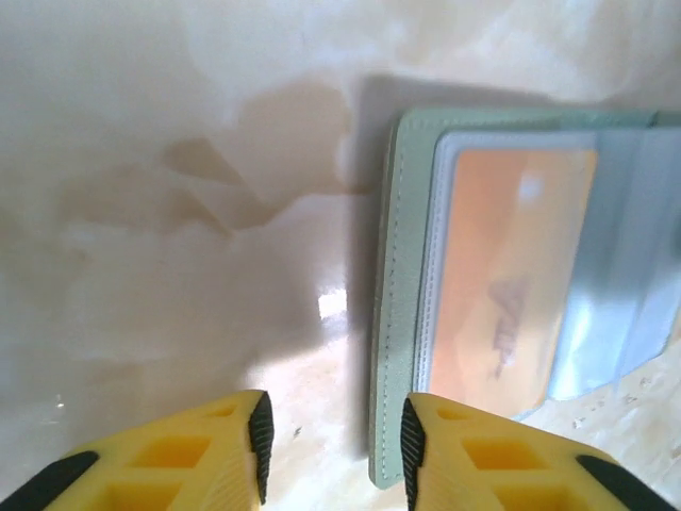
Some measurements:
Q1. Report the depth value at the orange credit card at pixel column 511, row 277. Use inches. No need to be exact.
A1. 5 in

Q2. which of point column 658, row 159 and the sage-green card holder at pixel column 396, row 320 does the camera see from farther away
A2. point column 658, row 159

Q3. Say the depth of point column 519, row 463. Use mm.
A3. 68 mm

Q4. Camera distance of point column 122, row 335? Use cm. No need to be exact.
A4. 8 cm

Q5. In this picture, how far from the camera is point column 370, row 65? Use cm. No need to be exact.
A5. 9 cm

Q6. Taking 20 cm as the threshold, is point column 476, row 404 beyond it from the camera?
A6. no

